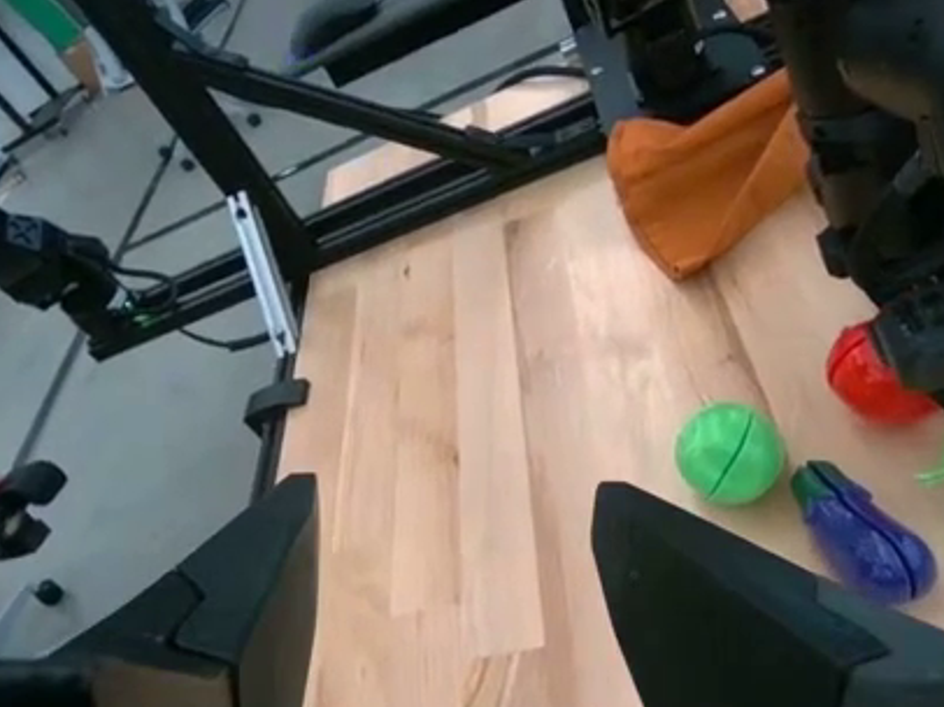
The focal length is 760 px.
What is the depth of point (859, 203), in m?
0.300
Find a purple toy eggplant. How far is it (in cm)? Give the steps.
Location: (882, 561)
Edge pixels: (831, 565), (879, 512)
Size in the image = √((879 - 831)² + (565 - 512)²) = 72 px
Physical size ≈ 3.0 cm
Distance from the camera = focal length · physical size / size in the image = 760 · 3.0 / 72 = 31.7 cm
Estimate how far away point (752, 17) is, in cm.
61.1
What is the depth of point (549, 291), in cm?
55.9
